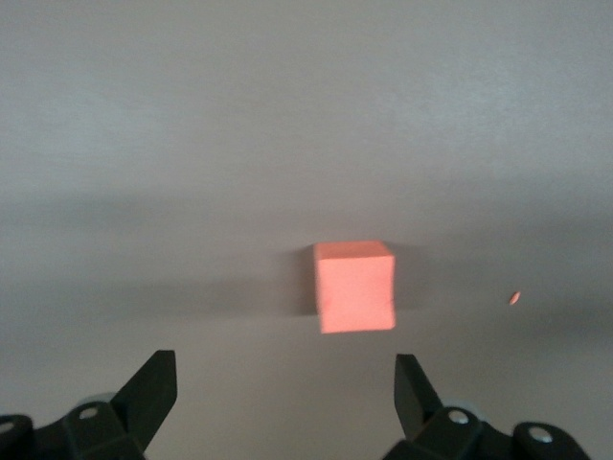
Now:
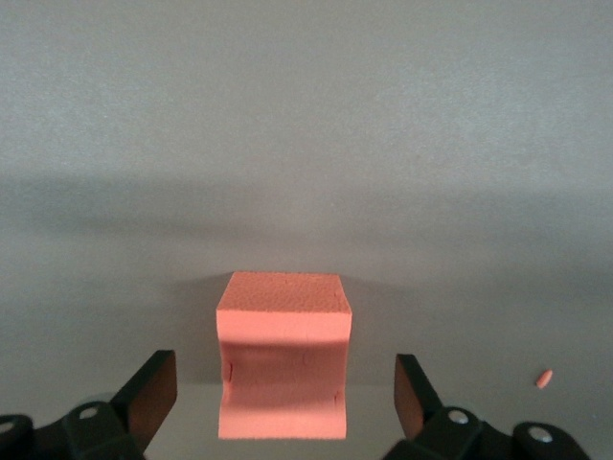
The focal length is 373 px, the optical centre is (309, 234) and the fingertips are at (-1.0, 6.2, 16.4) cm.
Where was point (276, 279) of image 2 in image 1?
[342, 245]
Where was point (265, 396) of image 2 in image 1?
[346, 307]
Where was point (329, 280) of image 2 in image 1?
[375, 243]
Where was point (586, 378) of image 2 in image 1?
[542, 295]
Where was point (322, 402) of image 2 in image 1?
[378, 309]
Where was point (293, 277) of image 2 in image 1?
[352, 243]
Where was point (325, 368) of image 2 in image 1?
[378, 290]
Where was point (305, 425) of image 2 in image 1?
[369, 322]
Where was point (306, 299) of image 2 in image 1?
[364, 253]
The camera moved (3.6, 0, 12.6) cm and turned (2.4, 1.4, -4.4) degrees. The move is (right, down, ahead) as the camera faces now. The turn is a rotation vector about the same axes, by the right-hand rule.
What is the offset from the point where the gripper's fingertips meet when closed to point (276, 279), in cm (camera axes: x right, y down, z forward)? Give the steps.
In image 1: (342, 245)
Lens distortion: small
Corrected for the turn = (342, 245) rotated by (-2.4, -1.4, 4.4) degrees = (331, 263)
Parallax in x = 331 − 276 = 55 px
Pixels from centre = 331 − 309 = 22 px
Depth = (focal length × move right − pixels from centre × move ahead) ÷ parallax = (373 × 3.6 − 22 × 12.6) ÷ 55 = (1342.8 − 277.2) ÷ 55 = 1065.6 ÷ 55 = 19.4 cm
Right of the camera = (x − centre x) × depth ÷ focal length = (276 − 309) × 19.4 ÷ 373 = -1.7 cm
Down from the camera = (y − centre y) × depth ÷ focal length = (279 − 234) × 19.4 ÷ 373 = 2.3 cm
From the fingertips = (right, down, depth) − fingertips = (-1.7, 2.3, 19.4) − (-1.0, 6.2, 16.4) = (-0.7, -3.9, 3.0) cm
Between the fingers? no
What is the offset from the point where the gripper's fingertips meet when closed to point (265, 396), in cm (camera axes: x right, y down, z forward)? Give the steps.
In image 1: (346, 307)
Lens distortion: small
Corrected for the turn = (346, 307) rotated by (-2.4, -1.4, 4.4) degrees = (331, 325)
Parallax in y = 325 − 396 = -71 px
Pixels from centre = 325 − 234 = 91 px
Depth = (focal length × move down − pixels from centre × move ahead) ÷ parallax = (373 × 0 − 91 × 12.6) ÷ (-71) = (0 − 1146.6) ÷ (-71) = -1146.6 ÷ (-71) = 16.1 cm
Right of the camera = (x − centre x) × depth ÷ focal length = (265 − 309) × 16.1 ÷ 373 = -1.9 cm
Down from the camera = (y − centre y) × depth ÷ focal length = (396 − 234) × 16.1 ÷ 373 = 7.0 cm
From the fingertips = (right, down, depth) − fingertips = (-1.9, 7.0, 16.1) − (-1.0, 6.2, 16.4) = (-0.9, 0.8, -0.3) cm
Between the fingers? yes
